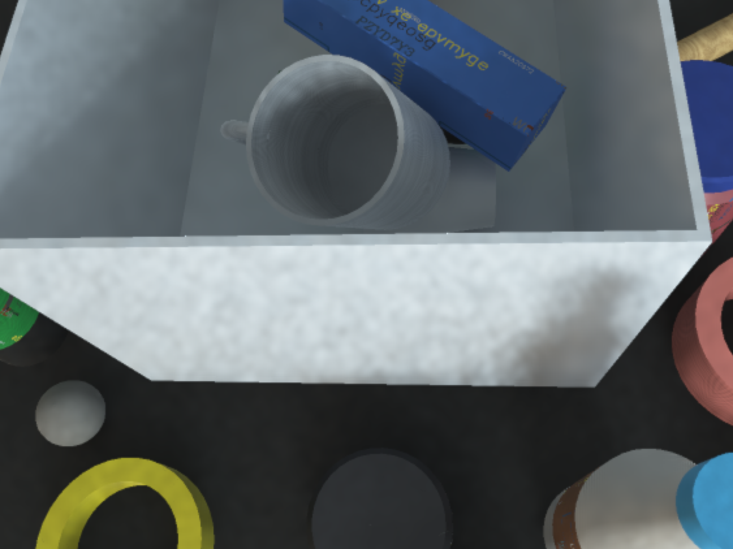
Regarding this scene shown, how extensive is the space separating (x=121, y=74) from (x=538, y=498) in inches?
14.52

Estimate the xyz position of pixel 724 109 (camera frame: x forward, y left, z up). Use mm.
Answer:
(371, -194, 89)

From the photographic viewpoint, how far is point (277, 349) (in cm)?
39.4

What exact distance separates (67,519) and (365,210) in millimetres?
279

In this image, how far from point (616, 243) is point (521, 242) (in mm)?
34

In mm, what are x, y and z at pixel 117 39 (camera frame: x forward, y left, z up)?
(421, 154, 146)

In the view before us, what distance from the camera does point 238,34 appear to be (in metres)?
0.591

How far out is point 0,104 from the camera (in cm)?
31.0

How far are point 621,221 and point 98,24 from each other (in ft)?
1.035

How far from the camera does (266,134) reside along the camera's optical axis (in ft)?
1.165

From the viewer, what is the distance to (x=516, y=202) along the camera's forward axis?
19.64 inches

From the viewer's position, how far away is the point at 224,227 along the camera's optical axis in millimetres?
518

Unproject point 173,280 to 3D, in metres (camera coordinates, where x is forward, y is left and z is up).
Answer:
(0.300, 0.085, -0.002)

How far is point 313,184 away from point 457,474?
0.663ft

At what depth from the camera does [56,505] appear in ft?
1.412

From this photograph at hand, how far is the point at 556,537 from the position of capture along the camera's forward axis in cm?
36.6

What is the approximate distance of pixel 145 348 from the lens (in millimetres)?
404
